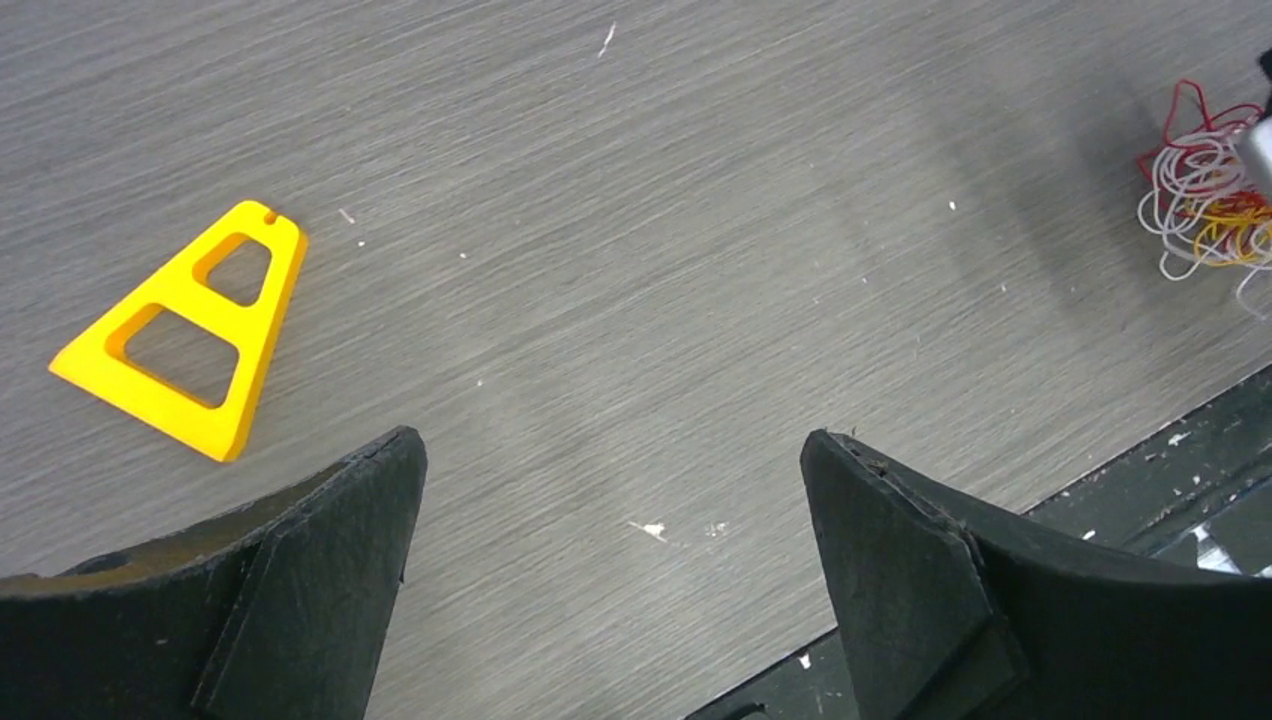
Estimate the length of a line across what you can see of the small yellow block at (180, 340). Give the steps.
Real span: about 12.6 cm
Endpoints: (139, 419), (255, 201)
Apparent span = sqrt((255 - 139)^2 + (419 - 201)^2) = 247 px
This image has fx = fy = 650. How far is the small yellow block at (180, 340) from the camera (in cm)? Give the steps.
Depth = focal length * real span / apparent span = 650 * 12.6 / 247 = 33.2 cm
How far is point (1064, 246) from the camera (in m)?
0.423
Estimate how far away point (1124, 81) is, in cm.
44.3
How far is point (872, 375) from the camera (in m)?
0.395
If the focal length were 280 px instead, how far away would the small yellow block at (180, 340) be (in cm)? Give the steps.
Depth = focal length * real span / apparent span = 280 * 12.6 / 247 = 14.3 cm
